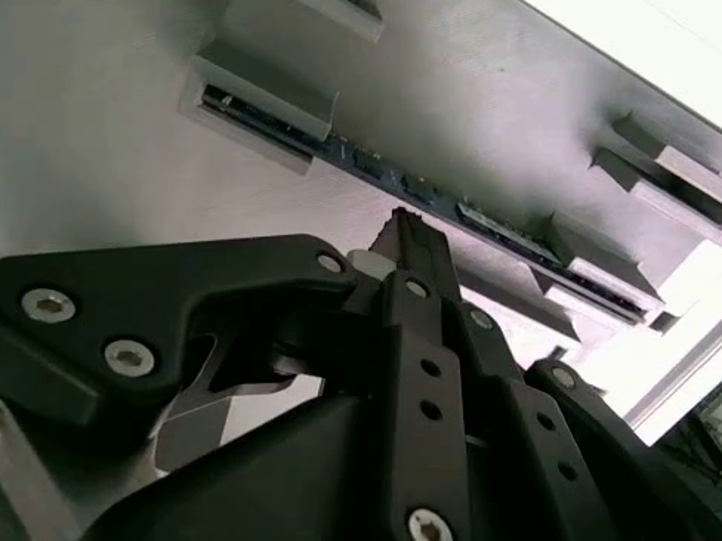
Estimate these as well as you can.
Is it the spot at <130, 219> or the grey holder @ <268, 92> that's closer to the camera? grey holder @ <268, 92>
What distance is the spot at <249, 18> from the camera at (inches)? 6.0
In three-dimensional space, how far apart are the spot at <249, 18> and the grey holder @ <268, 92> (inches)? 1.0
How far would I have to move to get from the spot at <130, 219> to the spot at <238, 16> in a straight line (inches)? 2.7
closer one? the spot at <678, 228> / the spot at <238, 16> spot at <238, 16>
